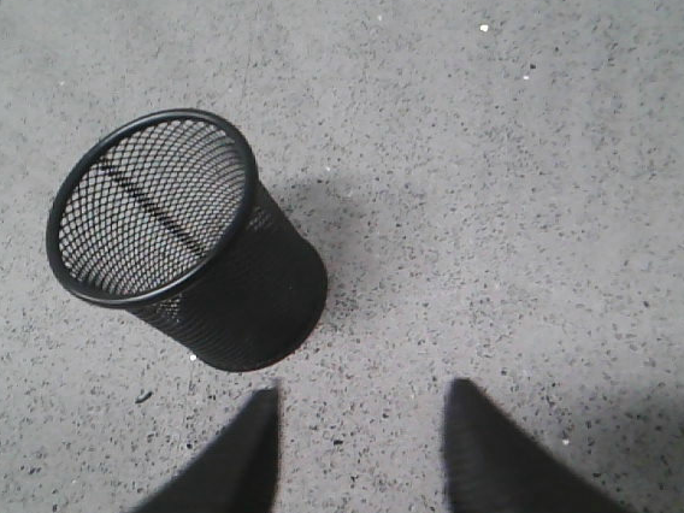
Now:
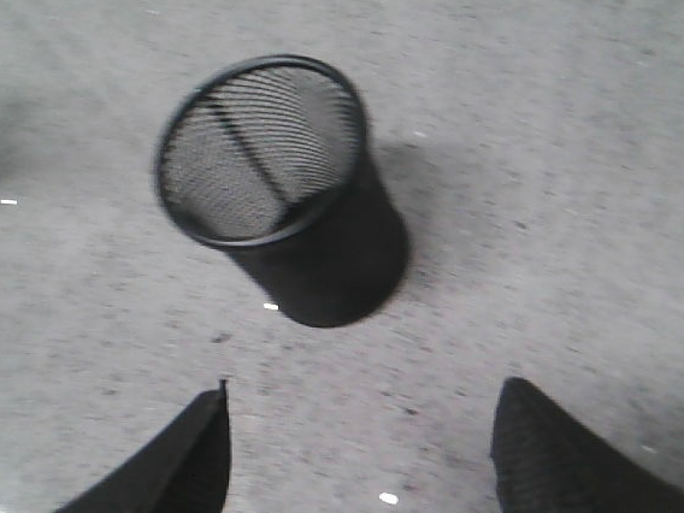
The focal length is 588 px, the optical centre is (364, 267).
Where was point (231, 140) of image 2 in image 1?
[131, 198]
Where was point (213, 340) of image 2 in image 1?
[136, 400]
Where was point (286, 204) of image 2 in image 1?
[198, 253]
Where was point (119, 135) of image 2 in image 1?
[35, 206]
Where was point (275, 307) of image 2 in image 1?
[194, 358]
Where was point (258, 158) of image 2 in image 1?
[161, 209]
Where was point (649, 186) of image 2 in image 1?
[543, 190]
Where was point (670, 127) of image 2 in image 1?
[556, 133]
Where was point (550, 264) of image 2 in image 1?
[460, 276]
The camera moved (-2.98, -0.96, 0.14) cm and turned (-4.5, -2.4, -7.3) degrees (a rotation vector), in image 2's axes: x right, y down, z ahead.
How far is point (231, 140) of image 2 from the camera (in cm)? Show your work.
In image 1: (131, 198)
Lens distortion: small
Corrected for the turn = (131, 198) rotated by (4.5, 2.4, 7.3) degrees = (169, 125)
Parallax in x = 169 − 231 = -62 px
Pixels from centre = 169 − 364 = -195 px
Depth = (focal length × move right − pixels from centre × move ahead) ÷ parallax = (588 × (-2.98) − (-195) × 0.14) ÷ (-62) = (-1752.24 − (-27.3)) ÷ (-62) = -1724.94 ÷ (-62) = 27.8 cm
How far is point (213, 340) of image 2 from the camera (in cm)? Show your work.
In image 1: (136, 400)
Lens distortion: small
Corrected for the turn = (136, 400) rotated by (4.5, 2.4, 7.3) degrees = (155, 323)
Parallax in x = 155 − 213 = -58 px
Pixels from centre = 155 − 364 = -209 px
Depth = (focal length × move right − pixels from centre × move ahead) ÷ parallax = (588 × (-2.98) − (-209) × 0.14) ÷ (-58) = (-1752.24 − (-29.26)) ÷ (-58) = -1722.98 ÷ (-58) = 29.7 cm
